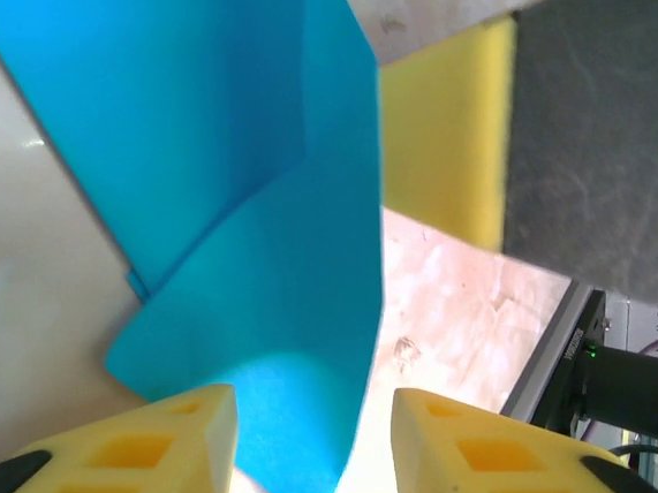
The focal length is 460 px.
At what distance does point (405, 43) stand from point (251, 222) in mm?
92

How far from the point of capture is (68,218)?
0.252ft

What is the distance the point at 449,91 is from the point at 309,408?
9.0cm

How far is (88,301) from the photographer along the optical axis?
0.265ft

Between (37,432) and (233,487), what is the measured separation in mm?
54

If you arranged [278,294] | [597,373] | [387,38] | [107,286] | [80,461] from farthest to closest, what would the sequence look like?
1. [597,373]
2. [387,38]
3. [278,294]
4. [107,286]
5. [80,461]

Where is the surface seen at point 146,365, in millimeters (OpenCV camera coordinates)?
(-36, 24, 89)

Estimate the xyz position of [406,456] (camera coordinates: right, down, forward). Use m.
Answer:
(0.014, 0.038, 0.084)

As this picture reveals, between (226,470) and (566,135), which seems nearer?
(566,135)

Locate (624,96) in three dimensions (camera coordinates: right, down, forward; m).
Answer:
(0.041, -0.021, 0.063)

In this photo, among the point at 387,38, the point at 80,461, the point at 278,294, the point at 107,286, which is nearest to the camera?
the point at 80,461

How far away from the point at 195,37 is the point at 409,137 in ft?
0.16

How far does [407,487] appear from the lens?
0.08 meters

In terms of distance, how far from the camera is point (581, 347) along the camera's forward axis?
371 millimetres

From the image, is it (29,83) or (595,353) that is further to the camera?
(595,353)

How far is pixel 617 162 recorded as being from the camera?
0.07m

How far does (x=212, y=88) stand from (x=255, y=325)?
0.05m

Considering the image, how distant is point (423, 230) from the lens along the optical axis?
6.89 inches

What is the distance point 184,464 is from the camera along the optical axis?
6.1cm

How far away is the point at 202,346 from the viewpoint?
97 millimetres

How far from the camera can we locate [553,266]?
71 mm

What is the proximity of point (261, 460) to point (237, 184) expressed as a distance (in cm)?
7.1

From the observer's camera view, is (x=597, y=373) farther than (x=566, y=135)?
Yes
